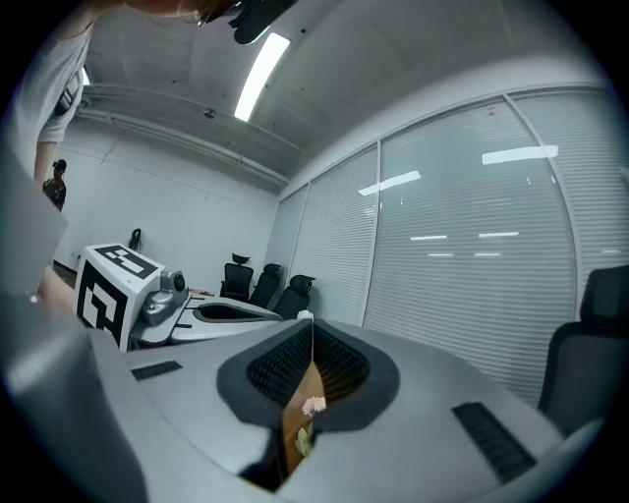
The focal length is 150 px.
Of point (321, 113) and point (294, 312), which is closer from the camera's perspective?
point (294, 312)

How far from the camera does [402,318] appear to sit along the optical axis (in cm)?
68.3

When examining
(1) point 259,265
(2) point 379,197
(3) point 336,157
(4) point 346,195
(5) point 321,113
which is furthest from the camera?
(1) point 259,265

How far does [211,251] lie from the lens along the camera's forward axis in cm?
230.3

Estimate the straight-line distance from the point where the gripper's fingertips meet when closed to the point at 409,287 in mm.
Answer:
794

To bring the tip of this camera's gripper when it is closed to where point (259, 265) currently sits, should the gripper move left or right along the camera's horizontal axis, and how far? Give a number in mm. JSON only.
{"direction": "left", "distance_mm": 1099}

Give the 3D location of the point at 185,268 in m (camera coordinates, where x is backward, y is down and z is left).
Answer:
(-2.030, 0.351, 2.245)

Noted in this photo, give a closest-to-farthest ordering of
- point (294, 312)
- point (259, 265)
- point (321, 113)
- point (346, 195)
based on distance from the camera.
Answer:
point (294, 312)
point (346, 195)
point (321, 113)
point (259, 265)

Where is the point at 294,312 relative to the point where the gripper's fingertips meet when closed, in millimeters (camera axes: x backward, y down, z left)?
(-1005, 460, 171)

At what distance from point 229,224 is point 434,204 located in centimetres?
290.7

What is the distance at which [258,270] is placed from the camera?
275.3 centimetres

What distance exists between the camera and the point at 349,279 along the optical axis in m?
1.05

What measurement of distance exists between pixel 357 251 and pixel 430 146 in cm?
90.0

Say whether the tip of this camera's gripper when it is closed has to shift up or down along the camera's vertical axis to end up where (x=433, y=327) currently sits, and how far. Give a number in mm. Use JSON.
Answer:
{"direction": "down", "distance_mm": 325}

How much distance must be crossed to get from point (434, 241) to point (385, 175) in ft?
2.05

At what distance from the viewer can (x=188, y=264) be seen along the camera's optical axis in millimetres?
2063

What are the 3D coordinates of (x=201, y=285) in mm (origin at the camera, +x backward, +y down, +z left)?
(-2172, 651, 2006)

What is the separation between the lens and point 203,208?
223.9 cm

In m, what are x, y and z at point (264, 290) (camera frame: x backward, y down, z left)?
(-1.842, 0.552, 0.681)

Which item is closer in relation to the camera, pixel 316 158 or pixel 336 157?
pixel 336 157

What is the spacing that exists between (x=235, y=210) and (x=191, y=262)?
123.2 cm

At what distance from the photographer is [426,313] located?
59.6 cm

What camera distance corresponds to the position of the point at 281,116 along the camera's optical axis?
209.1cm

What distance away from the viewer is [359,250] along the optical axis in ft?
3.42

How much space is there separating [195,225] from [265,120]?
229.9 centimetres

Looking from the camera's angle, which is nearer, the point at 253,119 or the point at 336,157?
the point at 336,157

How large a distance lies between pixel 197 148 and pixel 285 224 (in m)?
2.06
